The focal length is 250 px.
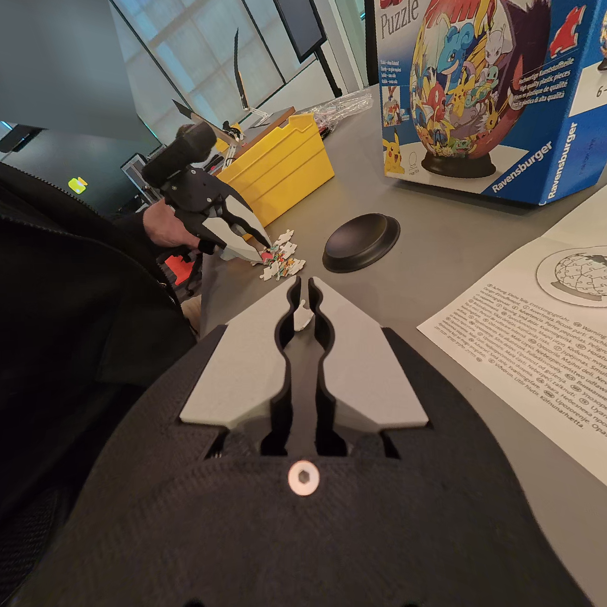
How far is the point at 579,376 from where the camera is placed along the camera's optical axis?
0.12 meters

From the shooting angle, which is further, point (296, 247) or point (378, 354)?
point (296, 247)

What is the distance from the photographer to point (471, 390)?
13.9cm

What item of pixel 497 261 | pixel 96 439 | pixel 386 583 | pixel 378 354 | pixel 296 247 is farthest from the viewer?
pixel 296 247

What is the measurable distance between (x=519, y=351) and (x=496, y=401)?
3.1cm

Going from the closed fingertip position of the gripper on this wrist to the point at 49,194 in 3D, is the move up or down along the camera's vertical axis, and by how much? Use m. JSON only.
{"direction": "up", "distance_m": 0.101}

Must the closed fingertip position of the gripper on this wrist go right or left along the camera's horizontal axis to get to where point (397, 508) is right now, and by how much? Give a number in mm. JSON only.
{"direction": "right", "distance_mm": 16}

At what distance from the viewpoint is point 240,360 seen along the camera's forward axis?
0.08 metres

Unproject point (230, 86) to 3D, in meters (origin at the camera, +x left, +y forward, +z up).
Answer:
(1.166, 4.093, 3.483)

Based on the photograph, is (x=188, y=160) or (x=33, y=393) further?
(x=188, y=160)

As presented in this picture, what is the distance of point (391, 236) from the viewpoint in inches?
10.07

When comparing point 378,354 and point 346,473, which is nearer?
point 346,473

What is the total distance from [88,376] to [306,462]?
24.2 centimetres

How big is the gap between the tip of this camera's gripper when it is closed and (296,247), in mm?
223

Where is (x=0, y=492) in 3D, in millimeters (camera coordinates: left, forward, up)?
(190, 160, -119)

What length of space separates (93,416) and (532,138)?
1.249 feet

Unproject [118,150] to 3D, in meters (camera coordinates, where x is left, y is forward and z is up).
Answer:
(2.137, 2.946, 1.768)

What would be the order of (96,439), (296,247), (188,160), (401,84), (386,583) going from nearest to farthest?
(386,583), (96,439), (401,84), (188,160), (296,247)

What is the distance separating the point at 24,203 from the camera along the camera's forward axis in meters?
0.24

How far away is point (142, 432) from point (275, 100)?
17.549 ft

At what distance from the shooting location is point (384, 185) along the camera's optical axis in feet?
1.13

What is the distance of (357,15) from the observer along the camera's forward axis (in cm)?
368.6

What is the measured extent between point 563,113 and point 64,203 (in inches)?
17.15

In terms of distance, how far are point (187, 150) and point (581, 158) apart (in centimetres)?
32.5

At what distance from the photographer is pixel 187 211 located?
323 millimetres

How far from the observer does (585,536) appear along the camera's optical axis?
0.301ft

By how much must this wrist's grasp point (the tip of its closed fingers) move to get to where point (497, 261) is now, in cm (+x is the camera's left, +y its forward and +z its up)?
(-13.7, 2.8, 1.5)
